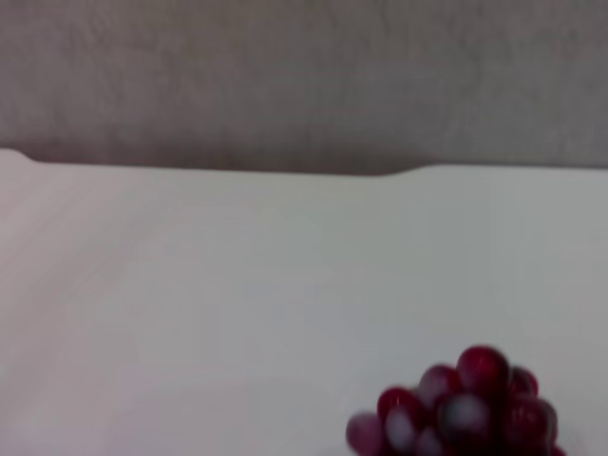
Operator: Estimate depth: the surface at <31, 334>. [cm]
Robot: 34.3 cm
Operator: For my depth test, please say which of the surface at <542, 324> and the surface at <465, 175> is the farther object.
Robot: The surface at <465, 175>
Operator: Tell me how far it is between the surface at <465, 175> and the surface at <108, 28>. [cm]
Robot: 31.3 cm
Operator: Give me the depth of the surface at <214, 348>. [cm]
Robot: 32.4 cm
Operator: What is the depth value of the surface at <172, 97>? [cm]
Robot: 49.6 cm
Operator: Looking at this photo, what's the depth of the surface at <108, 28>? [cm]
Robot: 47.3 cm
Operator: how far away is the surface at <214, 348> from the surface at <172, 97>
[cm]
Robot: 25.7 cm
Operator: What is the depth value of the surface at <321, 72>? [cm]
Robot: 45.4 cm
